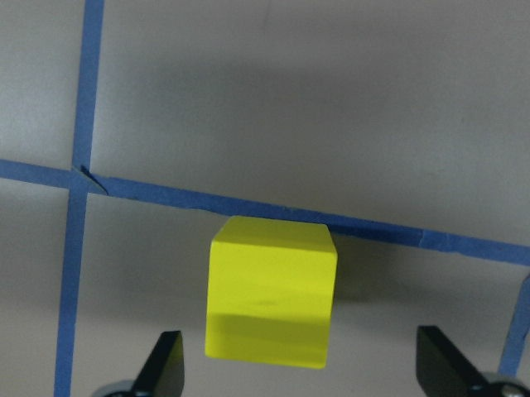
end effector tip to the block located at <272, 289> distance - 2.6 cm.
